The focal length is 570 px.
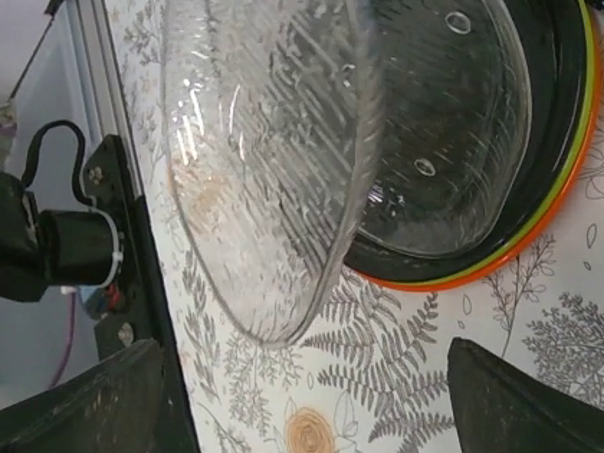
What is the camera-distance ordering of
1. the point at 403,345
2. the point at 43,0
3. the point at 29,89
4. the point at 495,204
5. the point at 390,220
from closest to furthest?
the point at 495,204
the point at 390,220
the point at 403,345
the point at 43,0
the point at 29,89

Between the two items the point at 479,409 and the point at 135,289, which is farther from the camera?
the point at 135,289

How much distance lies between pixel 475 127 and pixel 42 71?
0.584 m

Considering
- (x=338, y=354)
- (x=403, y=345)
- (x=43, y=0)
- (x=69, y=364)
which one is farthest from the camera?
(x=43, y=0)

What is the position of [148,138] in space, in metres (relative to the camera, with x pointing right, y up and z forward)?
(-0.122, 0.069, 0.460)

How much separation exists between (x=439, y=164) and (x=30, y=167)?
0.365m

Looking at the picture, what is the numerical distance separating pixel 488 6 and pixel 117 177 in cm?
36.2

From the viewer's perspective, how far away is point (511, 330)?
0.229m

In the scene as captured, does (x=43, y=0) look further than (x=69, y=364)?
Yes

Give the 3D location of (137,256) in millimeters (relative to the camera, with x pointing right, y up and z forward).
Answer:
(-133, -25, 457)

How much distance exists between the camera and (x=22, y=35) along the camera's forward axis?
644mm

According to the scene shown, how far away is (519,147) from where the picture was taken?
0.667 feet

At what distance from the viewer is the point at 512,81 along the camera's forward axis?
0.203 metres

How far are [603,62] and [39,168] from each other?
0.602 metres

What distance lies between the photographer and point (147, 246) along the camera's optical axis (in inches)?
17.94

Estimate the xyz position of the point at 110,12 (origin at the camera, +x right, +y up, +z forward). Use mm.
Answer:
(-172, 191, 526)

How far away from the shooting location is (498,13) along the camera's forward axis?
19.9 centimetres

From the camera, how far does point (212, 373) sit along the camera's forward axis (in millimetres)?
382

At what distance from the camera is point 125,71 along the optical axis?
49.7cm

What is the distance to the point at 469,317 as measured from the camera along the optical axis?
24.3 centimetres

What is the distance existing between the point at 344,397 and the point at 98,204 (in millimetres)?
315

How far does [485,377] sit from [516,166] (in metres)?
0.111

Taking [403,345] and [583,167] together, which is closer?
[583,167]
